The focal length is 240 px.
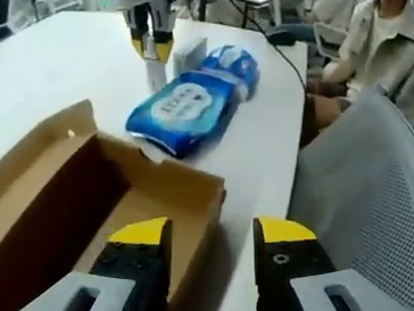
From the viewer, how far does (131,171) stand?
27.4cm

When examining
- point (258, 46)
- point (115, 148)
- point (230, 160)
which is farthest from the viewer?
point (258, 46)

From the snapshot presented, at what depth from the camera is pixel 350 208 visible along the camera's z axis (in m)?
0.227

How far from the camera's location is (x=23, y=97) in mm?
429

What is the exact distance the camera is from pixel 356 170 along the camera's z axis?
242 millimetres

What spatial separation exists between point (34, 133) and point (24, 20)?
7.896ft

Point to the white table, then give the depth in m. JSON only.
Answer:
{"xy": [46, 58], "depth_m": 0.555}

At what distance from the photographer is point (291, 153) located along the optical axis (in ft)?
1.197

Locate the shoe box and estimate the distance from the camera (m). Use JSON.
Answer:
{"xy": [73, 213], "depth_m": 0.240}

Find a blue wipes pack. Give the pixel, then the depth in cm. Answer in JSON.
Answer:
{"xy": [194, 102], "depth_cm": 37.7}

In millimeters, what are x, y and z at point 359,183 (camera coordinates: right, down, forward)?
(170, 38, 230)

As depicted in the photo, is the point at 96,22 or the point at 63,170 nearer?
the point at 63,170

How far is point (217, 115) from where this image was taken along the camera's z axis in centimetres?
36.4

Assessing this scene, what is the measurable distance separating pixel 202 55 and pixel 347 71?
30.22 inches

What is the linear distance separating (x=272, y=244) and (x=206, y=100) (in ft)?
1.041

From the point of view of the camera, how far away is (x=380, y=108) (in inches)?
9.09

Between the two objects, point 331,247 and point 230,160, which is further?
point 230,160

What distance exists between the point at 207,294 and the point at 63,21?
110.8 centimetres

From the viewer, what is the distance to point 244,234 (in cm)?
27.7

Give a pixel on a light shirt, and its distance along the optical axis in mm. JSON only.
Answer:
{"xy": [387, 47], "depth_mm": 603}

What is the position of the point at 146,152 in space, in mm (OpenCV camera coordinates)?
(-91, -4, 354)

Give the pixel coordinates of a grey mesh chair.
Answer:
(387, 208)
